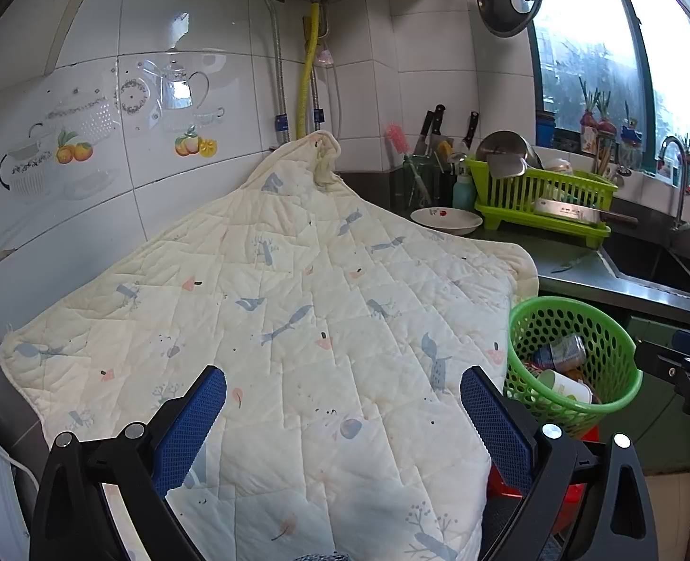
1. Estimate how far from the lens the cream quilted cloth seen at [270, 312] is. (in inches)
16.7
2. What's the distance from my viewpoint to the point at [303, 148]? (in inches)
22.1
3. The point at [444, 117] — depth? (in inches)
33.6
